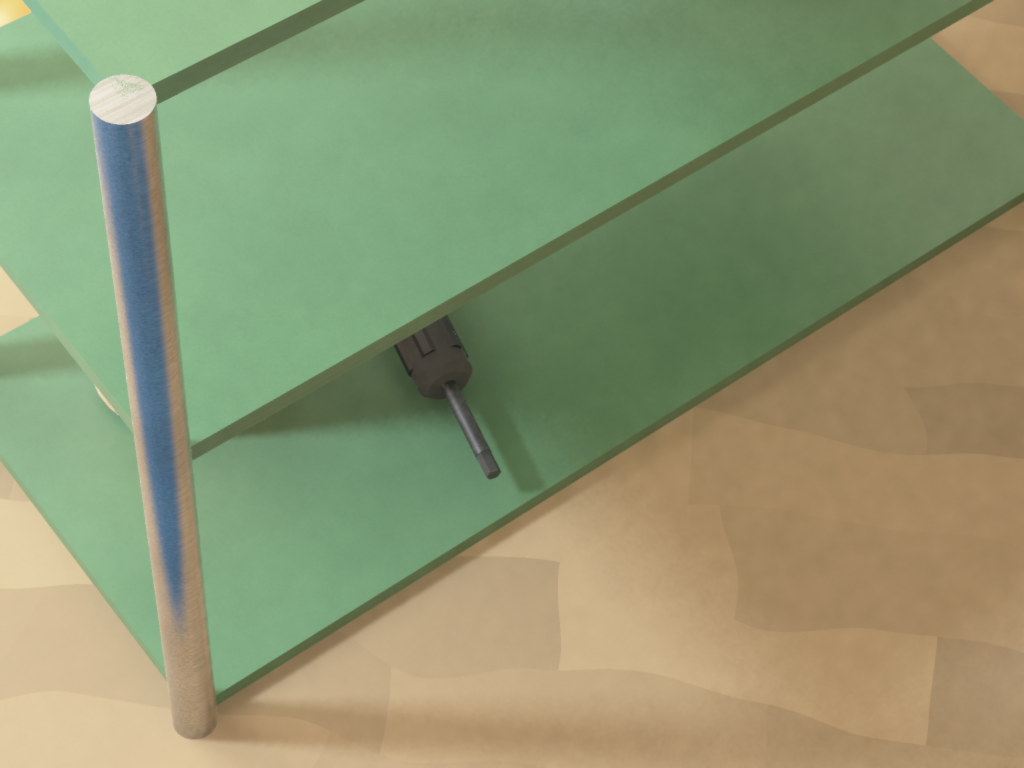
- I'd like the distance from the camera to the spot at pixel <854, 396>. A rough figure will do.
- 96 centimeters
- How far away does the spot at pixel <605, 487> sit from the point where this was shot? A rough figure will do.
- 93 centimeters
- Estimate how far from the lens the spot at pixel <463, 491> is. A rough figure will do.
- 91 centimeters
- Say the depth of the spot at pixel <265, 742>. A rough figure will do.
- 86 centimeters
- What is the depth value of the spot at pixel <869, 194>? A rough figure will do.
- 101 centimeters
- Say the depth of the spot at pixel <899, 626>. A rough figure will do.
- 90 centimeters
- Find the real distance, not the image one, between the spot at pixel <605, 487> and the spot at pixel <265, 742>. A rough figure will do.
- 17 centimeters
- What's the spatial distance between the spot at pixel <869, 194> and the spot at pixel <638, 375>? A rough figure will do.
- 14 centimeters
